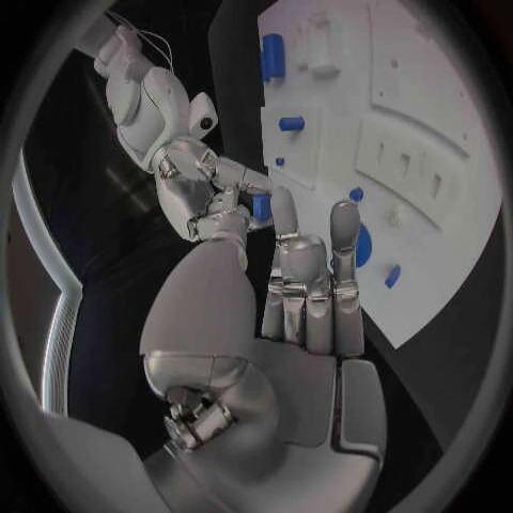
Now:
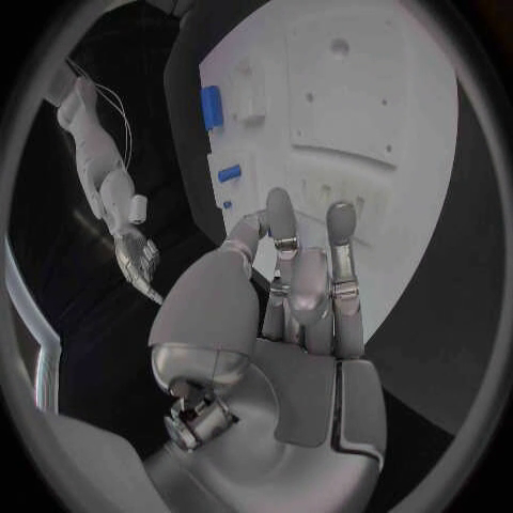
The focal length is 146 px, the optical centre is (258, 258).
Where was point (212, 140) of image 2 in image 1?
[267, 92]
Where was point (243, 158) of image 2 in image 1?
[307, 112]
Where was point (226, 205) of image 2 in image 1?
[278, 162]
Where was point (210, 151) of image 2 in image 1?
[263, 104]
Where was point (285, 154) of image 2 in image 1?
[362, 113]
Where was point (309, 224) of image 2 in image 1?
[380, 194]
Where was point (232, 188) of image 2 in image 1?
[289, 143]
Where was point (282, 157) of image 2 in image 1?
[358, 116]
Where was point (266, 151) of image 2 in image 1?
[338, 107]
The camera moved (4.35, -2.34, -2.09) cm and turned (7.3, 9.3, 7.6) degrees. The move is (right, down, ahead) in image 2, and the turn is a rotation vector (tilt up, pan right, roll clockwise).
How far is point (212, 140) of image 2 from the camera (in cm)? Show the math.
Match in image 1: (267, 92)
Lens distortion: too large to triangulate
Depth ≈ 24.4 cm
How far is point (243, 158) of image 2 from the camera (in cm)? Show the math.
Match in image 1: (307, 112)
Lens distortion: too large to triangulate
Depth ≈ 19.4 cm
